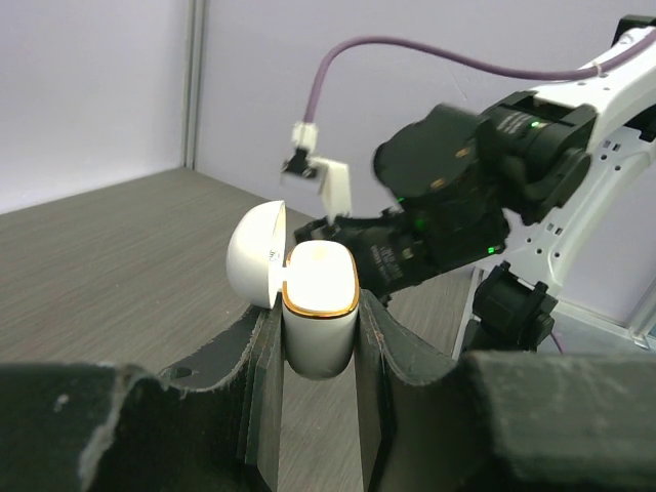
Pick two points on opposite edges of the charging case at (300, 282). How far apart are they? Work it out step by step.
True span ≈ 5.2 cm
Edges: (247, 212), (352, 351)
Span in pixels = √((352 - 247)² + (351 - 212)²) = 174 px
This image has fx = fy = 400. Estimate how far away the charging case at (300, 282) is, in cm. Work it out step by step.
Depth = focal length × true span / span in pixels = 400 × 5.2 / 174 = 12.0 cm
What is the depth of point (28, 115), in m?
0.636
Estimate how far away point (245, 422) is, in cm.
6.8
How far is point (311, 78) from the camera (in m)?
0.804
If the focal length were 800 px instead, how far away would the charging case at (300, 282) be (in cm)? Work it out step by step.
Depth = focal length × true span / span in pixels = 800 × 5.2 / 174 = 23.9 cm
